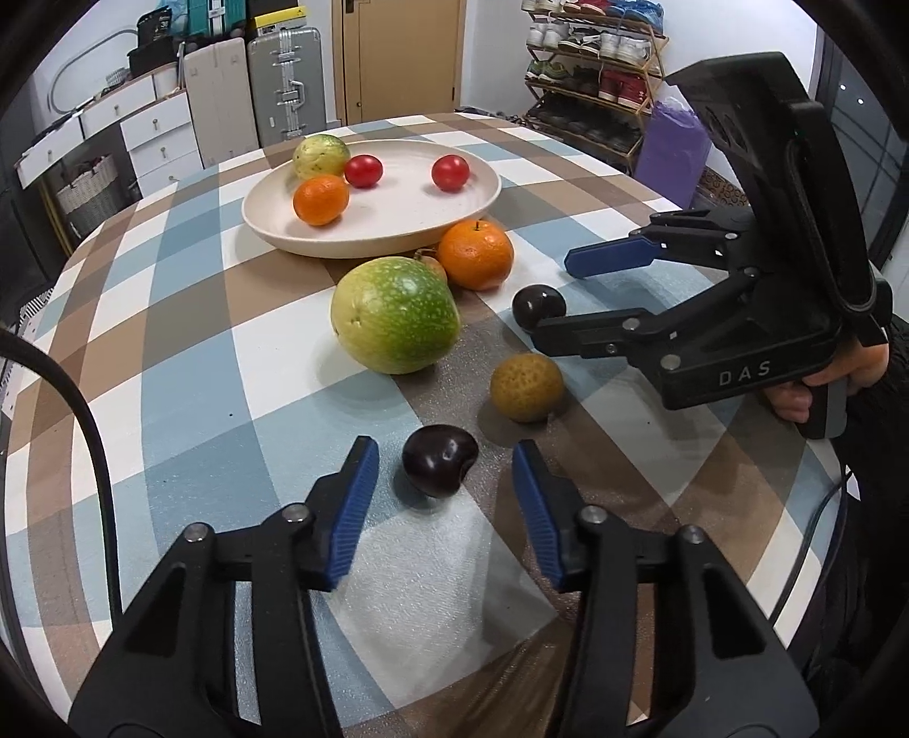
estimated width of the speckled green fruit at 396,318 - 0.046 metres.
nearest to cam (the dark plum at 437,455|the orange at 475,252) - The dark plum.
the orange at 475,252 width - 0.040 metres.
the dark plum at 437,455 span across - 0.023 metres.
